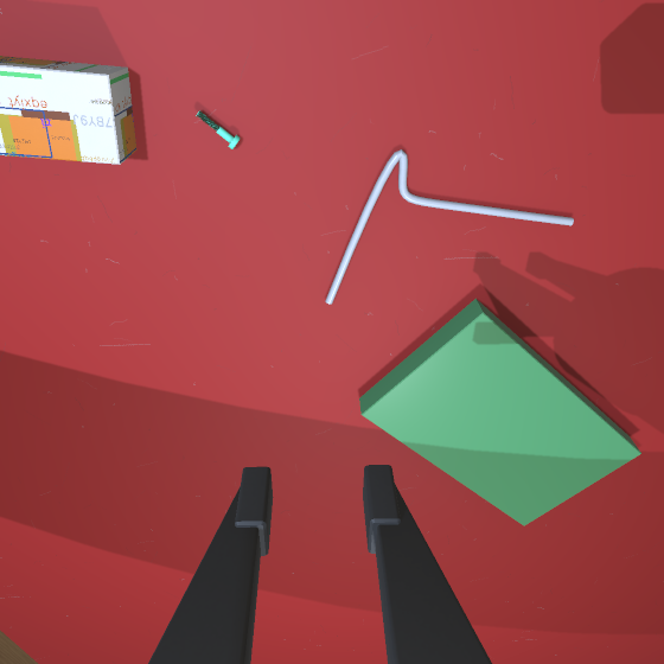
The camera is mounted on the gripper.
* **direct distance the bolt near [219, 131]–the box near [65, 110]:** 9.1cm
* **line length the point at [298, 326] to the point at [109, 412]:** 19.7cm
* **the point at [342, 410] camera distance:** 49.2cm
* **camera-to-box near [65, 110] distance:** 31.2cm
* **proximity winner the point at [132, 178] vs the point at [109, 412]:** the point at [132, 178]
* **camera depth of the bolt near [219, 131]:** 35.0cm
